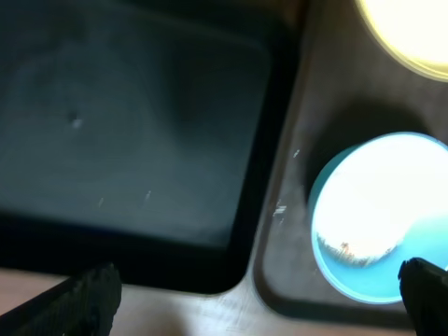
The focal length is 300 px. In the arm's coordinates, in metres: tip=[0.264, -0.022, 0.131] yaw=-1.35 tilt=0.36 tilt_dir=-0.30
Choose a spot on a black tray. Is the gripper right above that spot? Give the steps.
Black tray: at (123, 98)
Where the gripper would land: (222, 186)
Gap right in the picture ≈ -0.069 m
Gap up in the picture ≈ 0.064 m
Picture right, in the arm's axes = (cos(yaw), sin(yaw)) = (cos(-1.35), sin(-1.35)) = (0.219, -0.976)
Picture up, in the arm's axes = (-sin(yaw), cos(yaw)) = (0.976, 0.219)
Move = gap right * picture right + gap up * picture up = -0.069 * (0.219, -0.976) + 0.064 * (0.976, 0.219) = (0.047, 0.081) m
New position = tip + move = (0.264, -0.022) + (0.047, 0.081) = (0.311, 0.059) m
Distance to move = sqrt(0.047^2 + 0.081^2) = 0.094 m
Lined up (within 0.02 m)? 0.094 >= 0.02, so no
